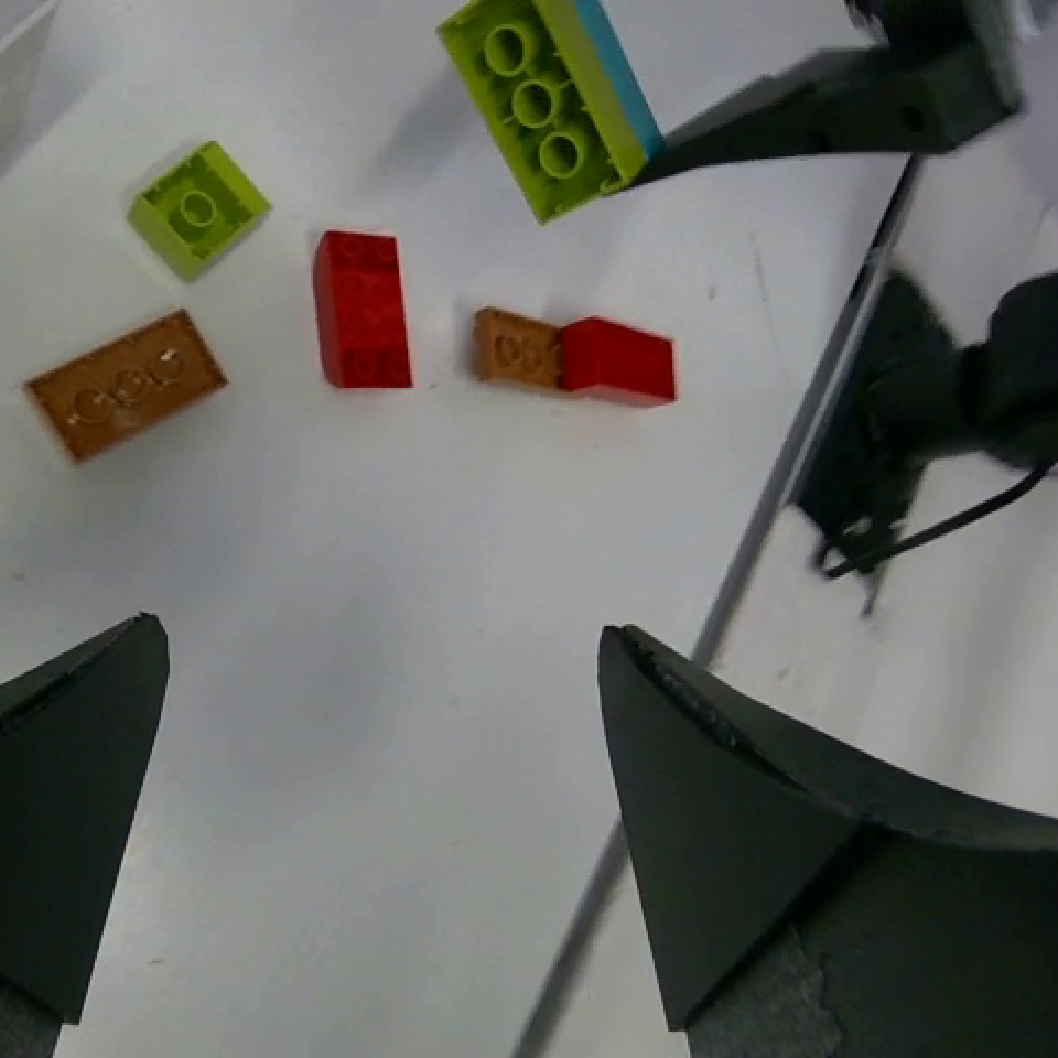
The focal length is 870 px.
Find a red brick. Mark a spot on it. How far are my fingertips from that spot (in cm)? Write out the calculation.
Where the fingertips would meet: pixel (379, 637), depth ≈ 14.9 cm
Red brick: pixel (355, 265), depth ≈ 34.4 cm
Forward = object depth - fingertip depth = 34.4 - 14.9 = 19.5 cm
Right of the fingertips ≈ -1.7 cm
Down from the fingertips ≈ -12.5 cm
Total distance = sqrt(forward^2 + right^2 + down^2) = sqrt(19.5^2 + (-1.7)^2 + (-12.5)^2) = 23.2 cm
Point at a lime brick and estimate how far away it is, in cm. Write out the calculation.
Position in the image: (203, 208)
Edges: (155, 248), (241, 172)
Span in the image = sqrt((241 - 155)^2 + (248 - 172)^2) = 115 px
Real span ≈ 4.4 cm
Depth = focal length * real span / span in the image = 870 * 4.4 / 115 = 33.3 cm
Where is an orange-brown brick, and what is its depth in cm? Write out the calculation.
Position in the image: (159, 369)
Edges: (52, 423), (205, 346)
Span in the image = sqrt((205 - 52)^2 + (423 - 346)^2) = 171 px
Real span ≈ 6.2 cm
Depth = focal length * real span / span in the image = 870 * 6.2 / 171 = 31.5 cm
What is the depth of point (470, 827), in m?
0.368
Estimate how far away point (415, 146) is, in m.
0.385
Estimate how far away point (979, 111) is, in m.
0.189
